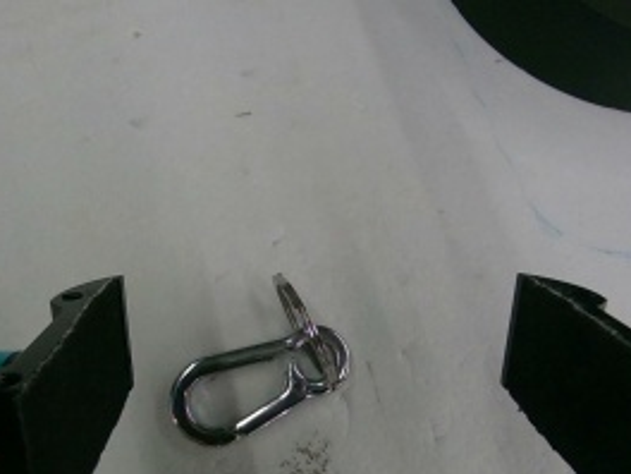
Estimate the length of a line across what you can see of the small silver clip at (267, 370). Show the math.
Physical size ≈ 4.3 cm
Opposite edges: (197, 441), (314, 324)
Apparent size = √((314 − 197)² + (441 − 324)²) = 165 px
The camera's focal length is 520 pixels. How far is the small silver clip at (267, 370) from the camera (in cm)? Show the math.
Distance = focal length × physical size ÷ apparent size = 520 × 4.3 ÷ 165 = 13.6 cm
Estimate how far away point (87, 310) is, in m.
0.086
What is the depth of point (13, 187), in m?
0.150
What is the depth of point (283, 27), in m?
0.169
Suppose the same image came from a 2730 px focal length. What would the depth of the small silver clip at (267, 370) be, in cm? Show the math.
Distance = focal length × physical size ÷ apparent size = 2730 × 4.3 ÷ 165 = 71.1 cm
